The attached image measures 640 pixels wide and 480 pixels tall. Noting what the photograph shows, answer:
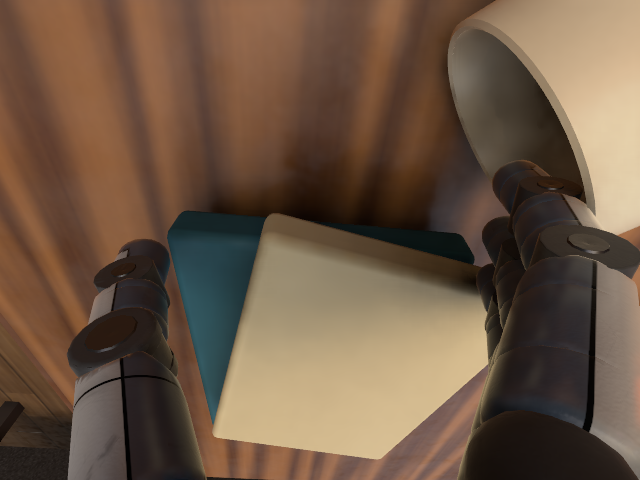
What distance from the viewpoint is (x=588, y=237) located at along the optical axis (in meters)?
0.069

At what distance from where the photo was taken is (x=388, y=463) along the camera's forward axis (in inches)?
17.28

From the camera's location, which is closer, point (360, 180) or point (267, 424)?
point (360, 180)

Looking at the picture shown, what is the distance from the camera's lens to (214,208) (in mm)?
193

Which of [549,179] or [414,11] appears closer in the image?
[549,179]

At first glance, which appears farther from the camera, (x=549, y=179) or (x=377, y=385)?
(x=377, y=385)

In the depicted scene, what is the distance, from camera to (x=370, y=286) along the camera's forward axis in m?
0.141

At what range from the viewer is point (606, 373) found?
0.043 meters

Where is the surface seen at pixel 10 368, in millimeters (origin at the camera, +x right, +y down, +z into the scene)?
(-1223, 508, 1262)

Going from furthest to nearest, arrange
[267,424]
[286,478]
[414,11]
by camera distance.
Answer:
[286,478], [267,424], [414,11]

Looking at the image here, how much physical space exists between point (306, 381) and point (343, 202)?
0.356ft

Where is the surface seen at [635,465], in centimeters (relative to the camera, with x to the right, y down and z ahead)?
(3.6, 2.6, 3.7)

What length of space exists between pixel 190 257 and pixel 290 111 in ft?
0.295

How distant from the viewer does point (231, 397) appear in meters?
0.202

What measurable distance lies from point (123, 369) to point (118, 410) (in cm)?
1.1

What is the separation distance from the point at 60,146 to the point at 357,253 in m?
0.168

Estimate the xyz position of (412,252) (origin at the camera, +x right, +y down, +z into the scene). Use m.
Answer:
(0.043, 0.006, 0.149)

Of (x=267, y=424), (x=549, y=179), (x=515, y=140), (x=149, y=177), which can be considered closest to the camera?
(x=549, y=179)

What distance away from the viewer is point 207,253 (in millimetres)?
163

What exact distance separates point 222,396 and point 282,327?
3.37 inches

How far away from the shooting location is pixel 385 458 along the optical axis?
42.8 cm

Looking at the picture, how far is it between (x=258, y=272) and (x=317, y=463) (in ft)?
1.394

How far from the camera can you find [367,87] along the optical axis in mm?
152
